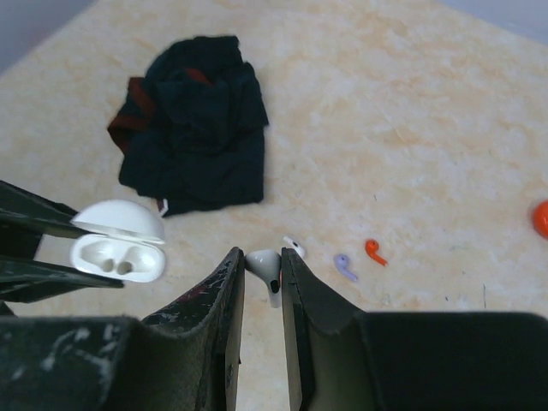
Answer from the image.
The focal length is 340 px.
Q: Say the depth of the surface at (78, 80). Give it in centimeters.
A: 51
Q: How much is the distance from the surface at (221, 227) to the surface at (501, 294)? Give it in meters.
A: 0.31
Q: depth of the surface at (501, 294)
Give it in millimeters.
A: 345
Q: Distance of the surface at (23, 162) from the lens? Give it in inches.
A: 18
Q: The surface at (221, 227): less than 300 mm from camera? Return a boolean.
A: False
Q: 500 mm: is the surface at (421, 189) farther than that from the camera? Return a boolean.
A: False
